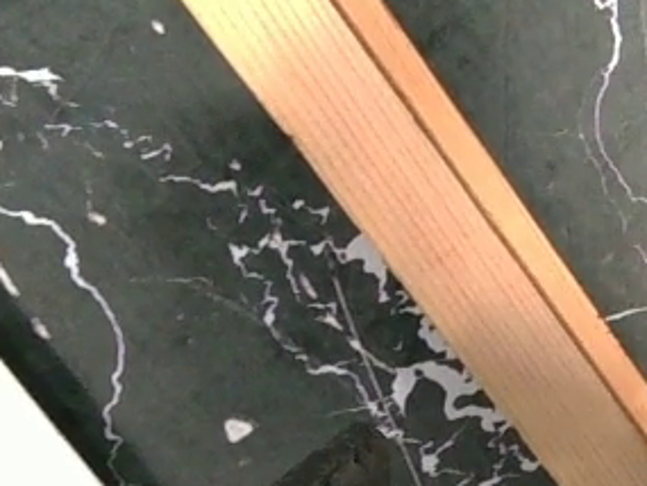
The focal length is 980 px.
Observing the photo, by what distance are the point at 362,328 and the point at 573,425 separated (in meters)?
0.037

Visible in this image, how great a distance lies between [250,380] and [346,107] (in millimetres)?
50

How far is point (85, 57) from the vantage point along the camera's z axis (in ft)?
0.497

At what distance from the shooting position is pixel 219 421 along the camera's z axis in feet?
0.541

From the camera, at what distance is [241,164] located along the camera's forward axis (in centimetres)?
15.4

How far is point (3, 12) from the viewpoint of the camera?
0.151 meters

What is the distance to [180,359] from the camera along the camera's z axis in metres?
0.163

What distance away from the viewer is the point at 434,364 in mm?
159

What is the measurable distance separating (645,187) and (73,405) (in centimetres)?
9.7

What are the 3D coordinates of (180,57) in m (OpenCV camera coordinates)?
(-0.019, -0.026, 0.150)

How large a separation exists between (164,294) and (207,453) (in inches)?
1.09

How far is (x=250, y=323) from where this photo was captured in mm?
160

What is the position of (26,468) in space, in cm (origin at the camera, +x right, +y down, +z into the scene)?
(-4.6, 3.6, 16.7)

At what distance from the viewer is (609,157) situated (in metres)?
0.148

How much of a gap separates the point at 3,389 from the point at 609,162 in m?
0.100

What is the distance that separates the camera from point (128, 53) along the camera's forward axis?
0.151 m

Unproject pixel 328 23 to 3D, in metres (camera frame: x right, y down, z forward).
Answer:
(0.001, -0.029, 0.135)
